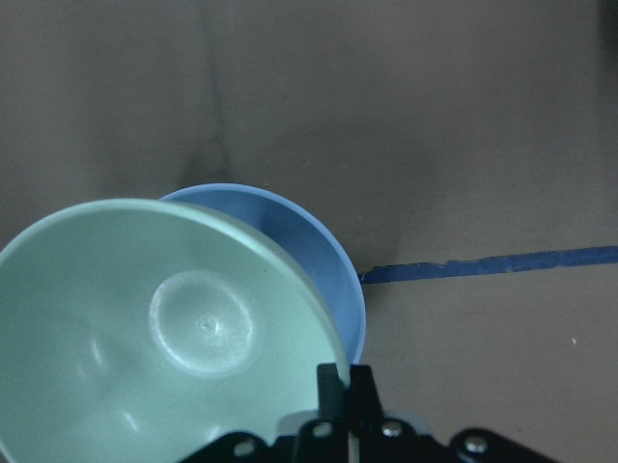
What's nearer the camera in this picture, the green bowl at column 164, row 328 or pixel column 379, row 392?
Closer: the green bowl at column 164, row 328
